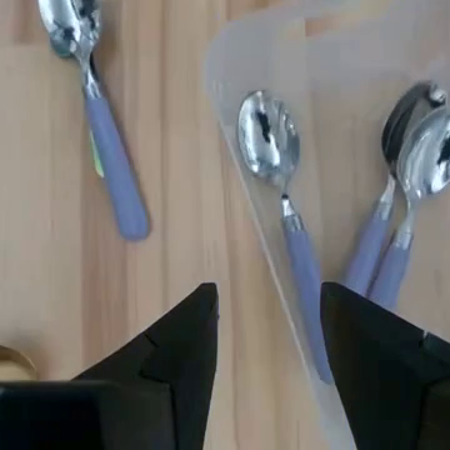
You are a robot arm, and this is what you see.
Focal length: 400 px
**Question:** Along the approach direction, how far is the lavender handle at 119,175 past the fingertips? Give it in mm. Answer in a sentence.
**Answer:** Counting only the direction the gripper points, the lavender handle at 119,175 is ahead of the jaw tips by 137 mm.

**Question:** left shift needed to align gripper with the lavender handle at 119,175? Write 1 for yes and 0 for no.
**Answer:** 1

